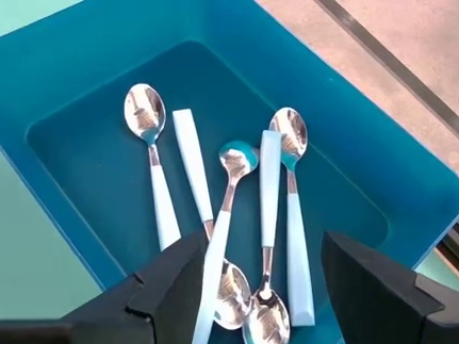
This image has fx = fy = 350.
<question>In order to align with the handle at x=220, y=233, should the arm translate left or right? Reply in plain English.</question>
<answer>Left.</answer>
<question>Q: how far are the fingertips from the shiny spoon at x=267, y=323? Reply in plain English.</question>
<answer>About 11.5cm.</answer>
<question>depth from camera for the handle at x=220, y=233
Reply in plain English.</question>
<answer>It's about 22.8cm away.</answer>
